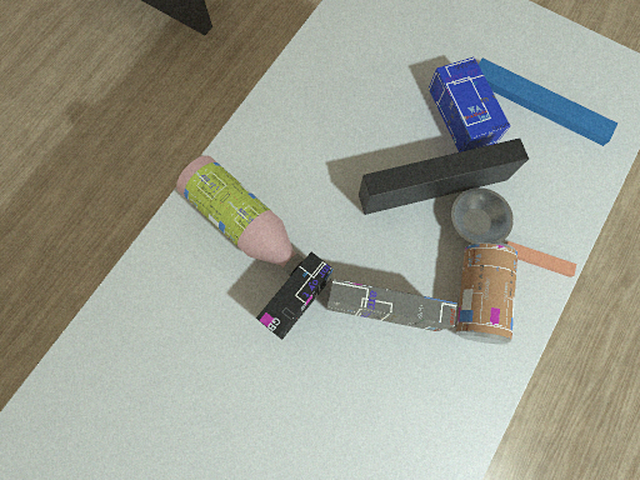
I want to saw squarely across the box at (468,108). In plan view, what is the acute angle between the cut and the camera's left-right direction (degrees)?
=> about 21°
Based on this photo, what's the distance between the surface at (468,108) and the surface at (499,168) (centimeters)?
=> about 10 centimeters
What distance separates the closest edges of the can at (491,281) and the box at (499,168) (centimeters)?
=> about 8 centimeters
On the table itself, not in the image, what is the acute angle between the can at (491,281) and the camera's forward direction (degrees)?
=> about 9°
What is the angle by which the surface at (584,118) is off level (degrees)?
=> about 0°
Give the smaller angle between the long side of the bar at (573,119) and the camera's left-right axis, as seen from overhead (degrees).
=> about 31°
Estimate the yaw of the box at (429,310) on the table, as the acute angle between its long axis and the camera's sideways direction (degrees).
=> about 11°
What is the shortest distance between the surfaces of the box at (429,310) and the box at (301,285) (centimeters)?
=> about 1 centimeter
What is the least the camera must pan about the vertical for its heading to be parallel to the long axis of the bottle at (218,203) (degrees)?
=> about 49°
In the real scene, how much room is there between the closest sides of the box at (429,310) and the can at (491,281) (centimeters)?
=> about 2 centimeters
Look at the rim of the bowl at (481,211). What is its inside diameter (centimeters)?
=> about 8 centimeters
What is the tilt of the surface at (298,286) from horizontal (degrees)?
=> about 0°
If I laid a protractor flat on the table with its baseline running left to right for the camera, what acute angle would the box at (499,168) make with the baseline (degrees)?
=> about 14°
